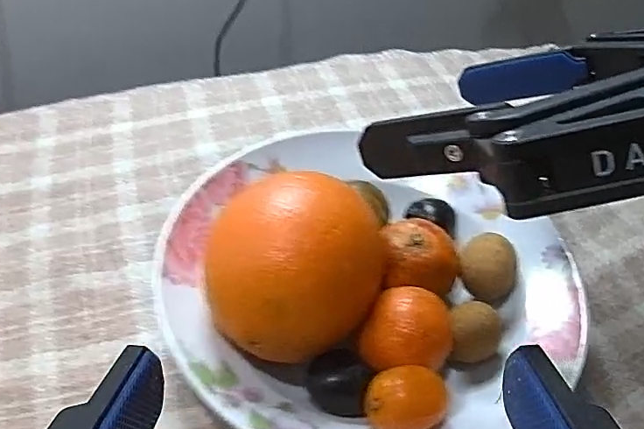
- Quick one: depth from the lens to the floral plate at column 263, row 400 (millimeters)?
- 175 mm
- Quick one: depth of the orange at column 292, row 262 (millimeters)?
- 173 mm
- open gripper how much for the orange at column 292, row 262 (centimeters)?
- 6.4 cm
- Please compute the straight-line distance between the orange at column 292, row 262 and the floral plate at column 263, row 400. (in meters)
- 0.049 m
